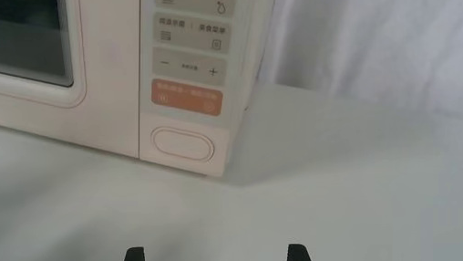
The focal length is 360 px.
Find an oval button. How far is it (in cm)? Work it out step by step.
Location: (182, 144)
Opposite edges: (151, 136), (214, 151)
Size in pixels = √((214 - 151)² + (151 - 136)²) = 65 px
Physical size ≈ 5.8 cm
Distance from the camera = focal length · physical size / size in pixels = 360 · 5.8 / 65 = 32.1 cm
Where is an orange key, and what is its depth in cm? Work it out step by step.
Location: (188, 97)
Opposite edges: (151, 90), (221, 104)
Size in pixels = √((221 - 151)² + (104 - 90)²) = 71 px
Physical size ≈ 5.9 cm
Distance from the camera = focal length · physical size / size in pixels = 360 · 5.9 / 71 = 29.9 cm
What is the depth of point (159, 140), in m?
0.324
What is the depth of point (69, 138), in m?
0.353
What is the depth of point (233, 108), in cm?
29.2
